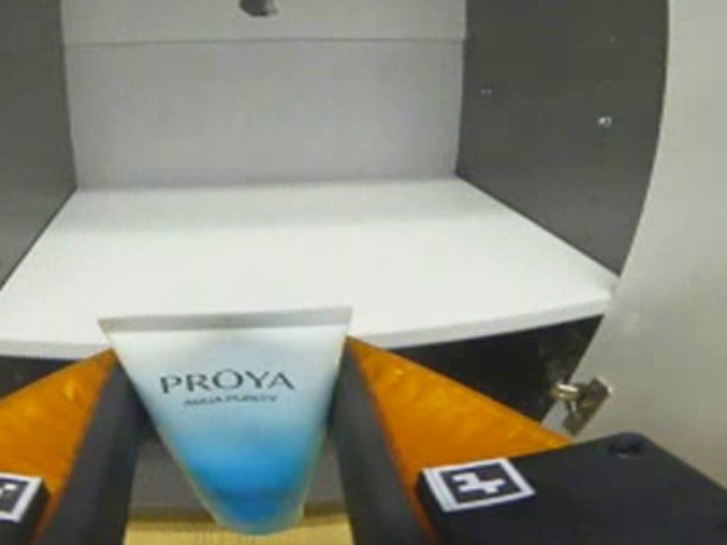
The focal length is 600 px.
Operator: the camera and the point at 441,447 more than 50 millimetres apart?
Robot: yes
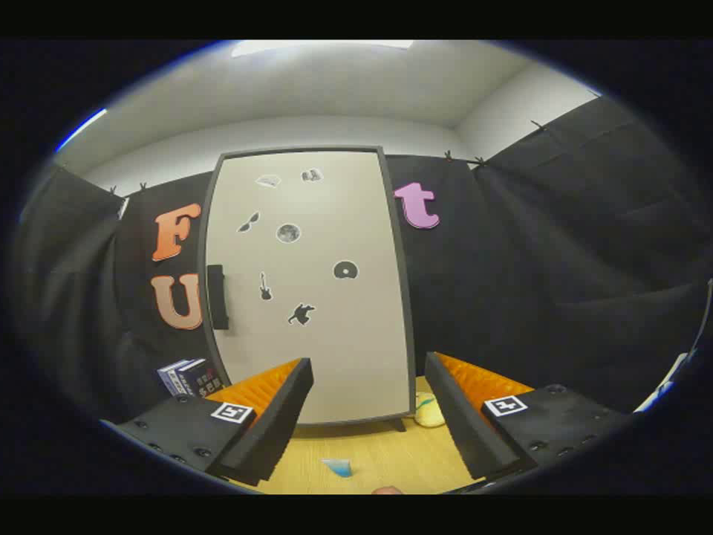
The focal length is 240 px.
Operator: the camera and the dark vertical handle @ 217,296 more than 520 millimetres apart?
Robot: no
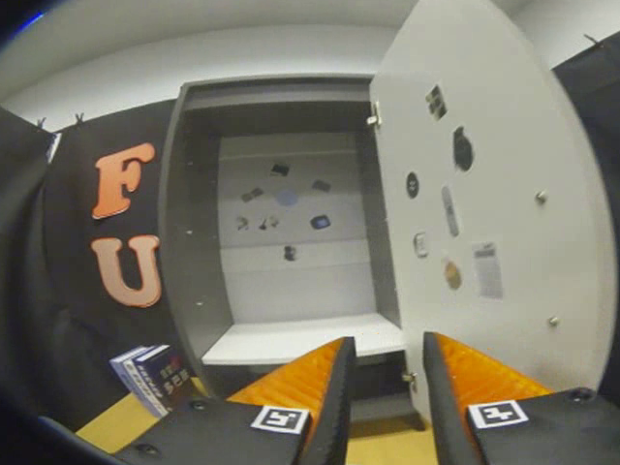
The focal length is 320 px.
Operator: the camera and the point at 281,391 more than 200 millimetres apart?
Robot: no
